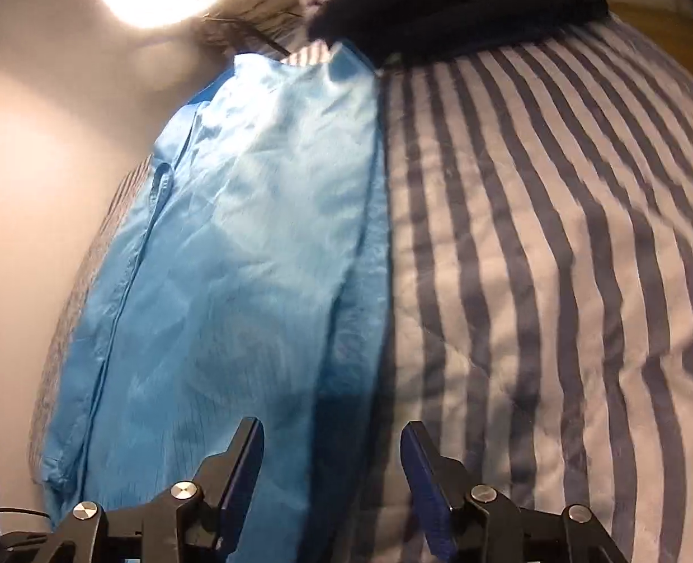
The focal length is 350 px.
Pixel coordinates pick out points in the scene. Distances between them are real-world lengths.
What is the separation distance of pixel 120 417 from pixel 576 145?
38.3cm

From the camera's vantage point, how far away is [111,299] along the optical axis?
34.7 cm

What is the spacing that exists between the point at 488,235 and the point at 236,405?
0.481ft

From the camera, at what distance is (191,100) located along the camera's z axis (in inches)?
22.46

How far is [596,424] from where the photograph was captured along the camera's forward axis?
0.303 ft

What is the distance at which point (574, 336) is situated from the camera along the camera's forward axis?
0.367 ft

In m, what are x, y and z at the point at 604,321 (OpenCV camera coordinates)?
(0.102, 0.011, 0.107)

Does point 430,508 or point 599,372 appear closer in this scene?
point 430,508

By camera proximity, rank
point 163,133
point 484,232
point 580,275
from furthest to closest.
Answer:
point 163,133 > point 484,232 > point 580,275

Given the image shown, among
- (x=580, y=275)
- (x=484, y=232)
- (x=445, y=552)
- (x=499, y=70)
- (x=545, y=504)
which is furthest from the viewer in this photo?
(x=499, y=70)

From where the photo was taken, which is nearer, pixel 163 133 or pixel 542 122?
pixel 542 122

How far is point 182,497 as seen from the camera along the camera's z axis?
0.063 m

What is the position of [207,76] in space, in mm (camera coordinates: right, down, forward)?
(-471, -757, 1008)

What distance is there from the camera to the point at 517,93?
0.195 m

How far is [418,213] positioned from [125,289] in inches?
13.04

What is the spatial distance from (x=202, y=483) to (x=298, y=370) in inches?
3.22

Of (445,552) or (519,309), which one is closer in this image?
(445,552)

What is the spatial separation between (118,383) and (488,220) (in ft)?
1.047

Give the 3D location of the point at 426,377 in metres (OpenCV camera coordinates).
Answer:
(0.033, 0.038, 0.135)

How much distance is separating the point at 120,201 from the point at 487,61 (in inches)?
27.43

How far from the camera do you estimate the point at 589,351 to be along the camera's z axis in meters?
0.106

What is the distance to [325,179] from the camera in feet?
0.718

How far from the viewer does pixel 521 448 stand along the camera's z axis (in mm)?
104
